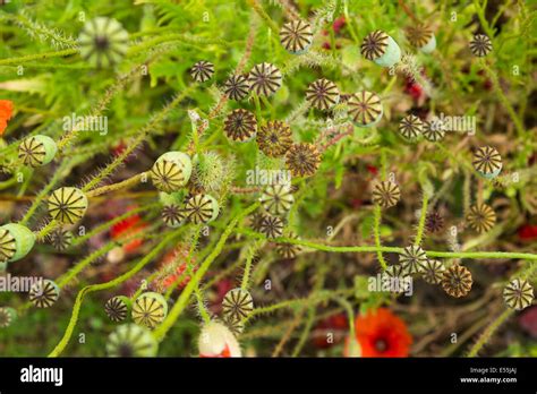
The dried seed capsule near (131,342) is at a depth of 33 cm.
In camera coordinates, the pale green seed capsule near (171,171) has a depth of 37 cm.
